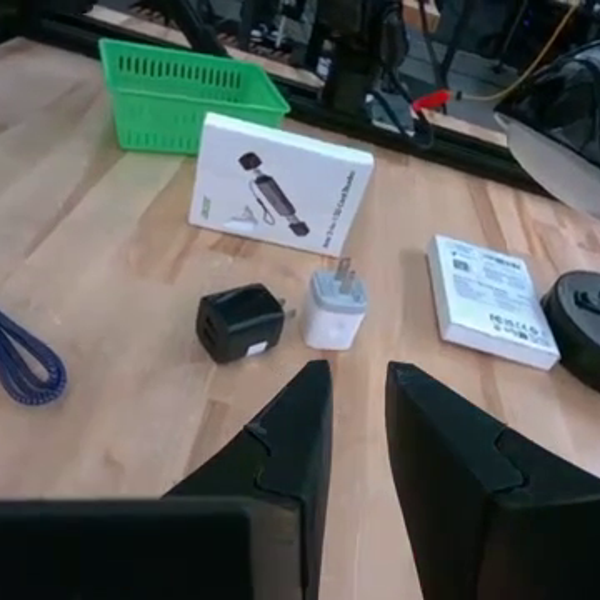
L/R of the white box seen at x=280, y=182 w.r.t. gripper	left
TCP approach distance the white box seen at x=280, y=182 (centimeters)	28.4
